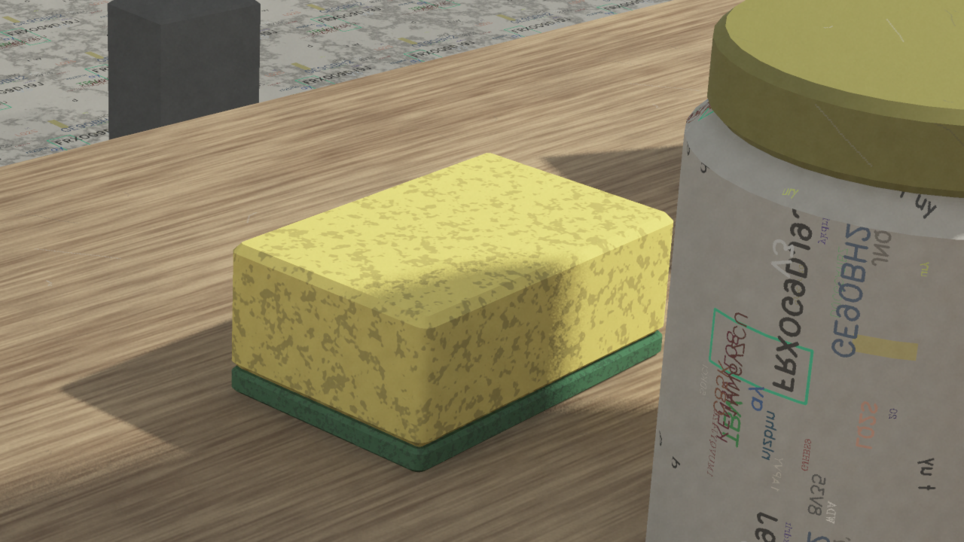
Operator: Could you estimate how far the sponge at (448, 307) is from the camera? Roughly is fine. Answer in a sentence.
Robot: The depth is 51 centimetres.
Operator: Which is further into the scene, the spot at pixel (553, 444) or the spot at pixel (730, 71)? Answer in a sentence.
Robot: The spot at pixel (553, 444) lies farther out.
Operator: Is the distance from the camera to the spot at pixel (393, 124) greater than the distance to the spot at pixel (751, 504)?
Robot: Yes
